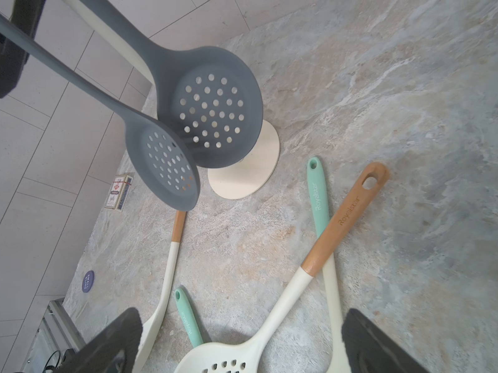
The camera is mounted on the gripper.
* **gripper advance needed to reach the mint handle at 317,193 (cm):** 17.3
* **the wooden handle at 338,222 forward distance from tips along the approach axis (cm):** 12.0
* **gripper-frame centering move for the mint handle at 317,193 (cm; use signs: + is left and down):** (-9.4, 2.5)
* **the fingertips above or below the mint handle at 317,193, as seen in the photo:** below
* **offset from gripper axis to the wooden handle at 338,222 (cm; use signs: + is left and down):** (-10.0, 3.0)
